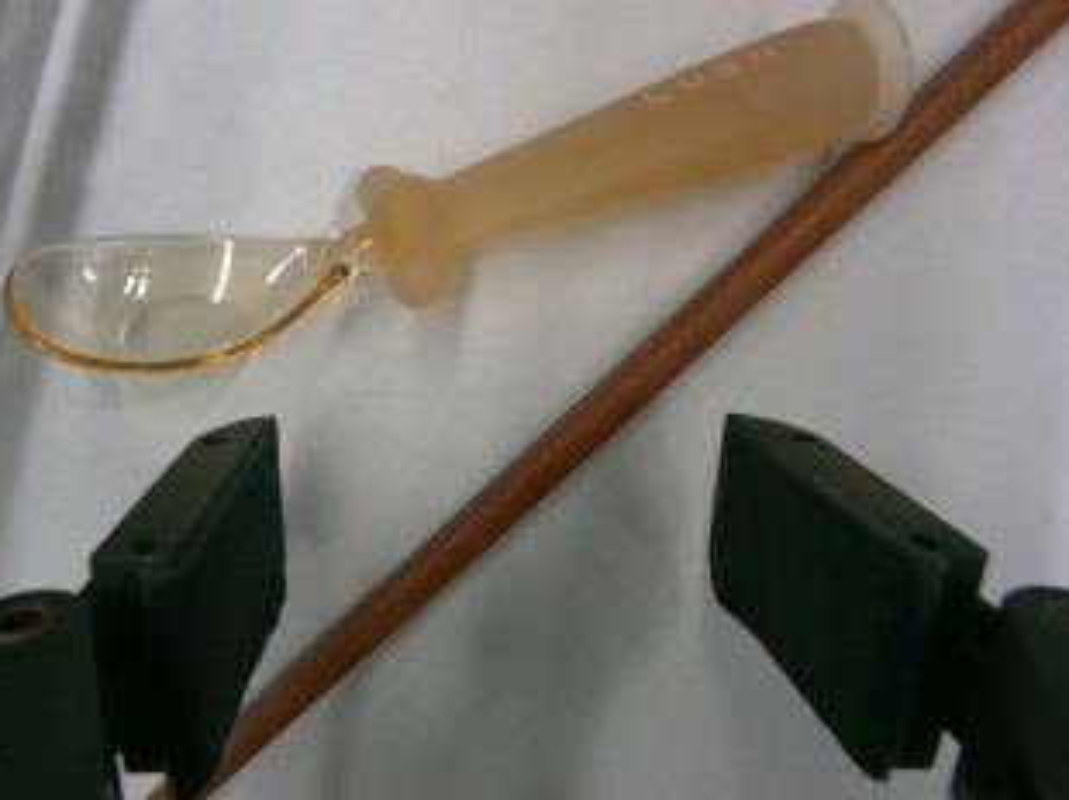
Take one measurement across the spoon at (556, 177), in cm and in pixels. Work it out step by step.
True size ≈ 14.6 cm
Edge pixels: (29, 340), (909, 69)
Size in the image = sqrt((909 - 29)^2 + (340 - 69)^2) = 921 px
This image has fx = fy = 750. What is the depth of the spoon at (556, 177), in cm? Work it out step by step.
Distance from the camera = focal length * true size / size in the image = 750 * 14.6 / 921 = 11.9 cm
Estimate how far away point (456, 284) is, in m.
0.119
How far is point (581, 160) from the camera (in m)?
0.116
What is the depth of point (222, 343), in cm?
11.7
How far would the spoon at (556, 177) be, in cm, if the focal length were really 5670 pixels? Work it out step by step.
Distance from the camera = focal length * true size / size in the image = 5670 * 14.6 / 921 = 89.9 cm
